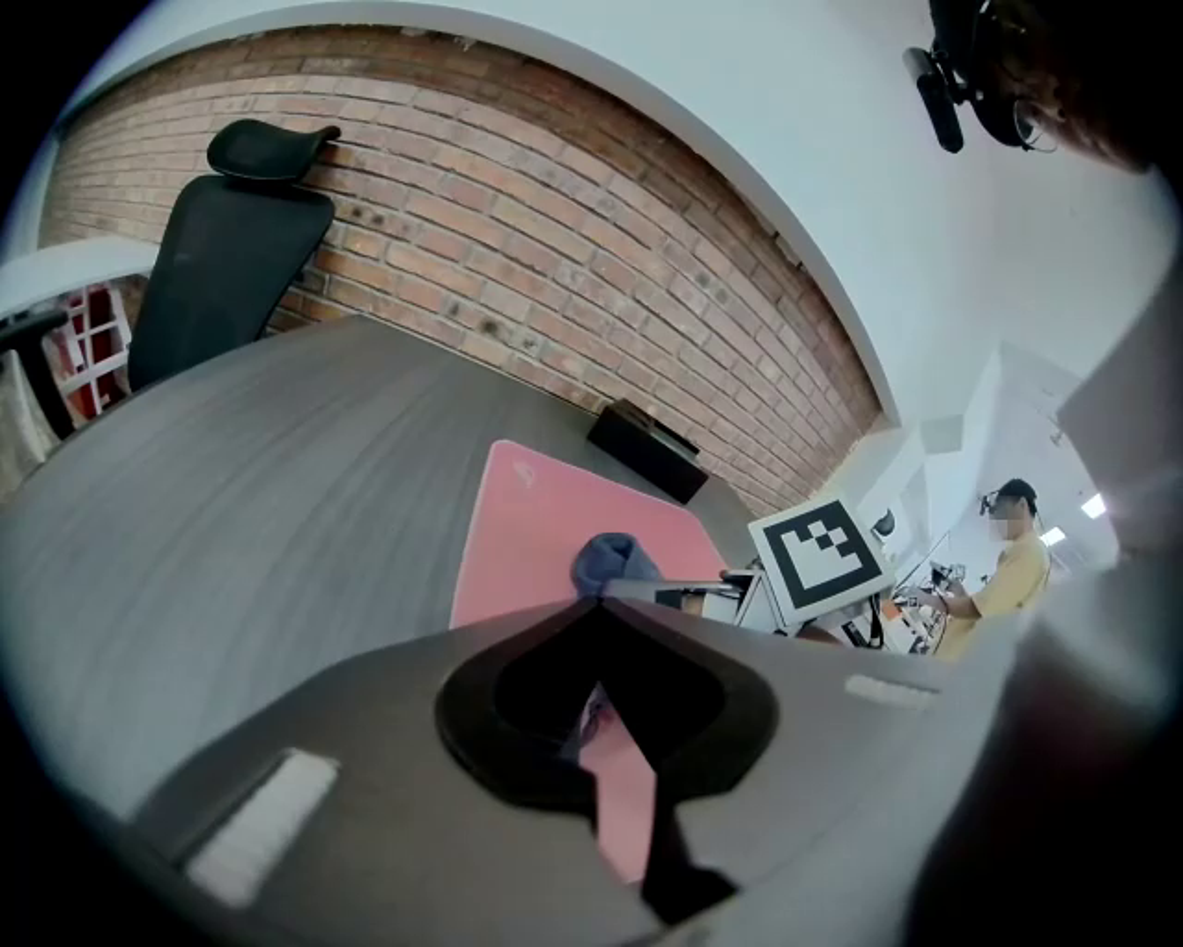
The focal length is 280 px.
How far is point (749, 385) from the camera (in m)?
0.776
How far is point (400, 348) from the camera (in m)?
0.449
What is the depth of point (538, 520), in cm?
29.5
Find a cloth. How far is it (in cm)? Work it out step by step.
Pixel: (607, 557)
Endpoints: (571, 572), (642, 551)
Span in pixels = sqrt((642 - 571)**2 + (572 - 551)**2) = 74 px
True span ~ 6.6 cm
Depth = focal length * true span / span in pixels = 280 * 6.6 / 74 = 25.0 cm
